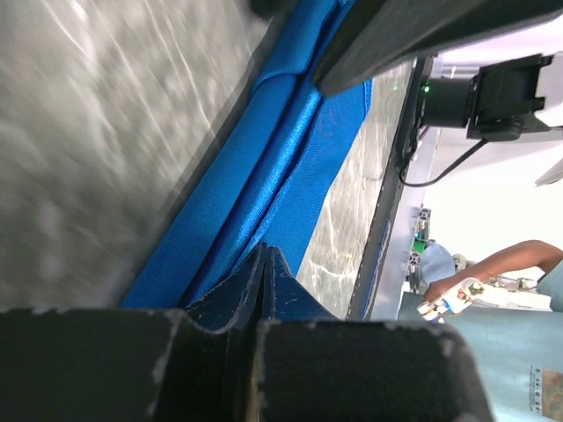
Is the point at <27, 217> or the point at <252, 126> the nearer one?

The closer one is the point at <27, 217>.

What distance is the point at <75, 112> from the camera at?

That's 7.7 centimeters.

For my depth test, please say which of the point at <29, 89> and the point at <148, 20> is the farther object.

I think the point at <148, 20>.

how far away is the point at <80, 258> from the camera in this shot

The camera is 8.4 centimeters from the point at <80, 258>.

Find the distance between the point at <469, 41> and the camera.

10.4 centimeters from the camera.

